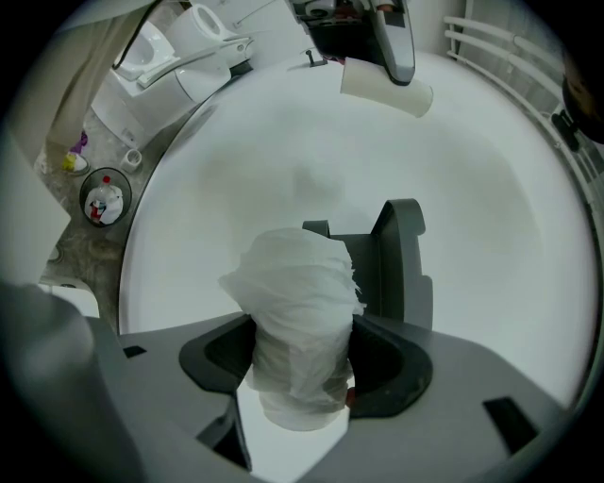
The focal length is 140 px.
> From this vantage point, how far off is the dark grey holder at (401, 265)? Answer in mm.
Estimated at 81 millimeters.
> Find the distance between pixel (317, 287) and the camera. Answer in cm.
Around 7.5 centimeters.
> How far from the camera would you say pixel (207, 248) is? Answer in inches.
Depth: 9.3 inches.
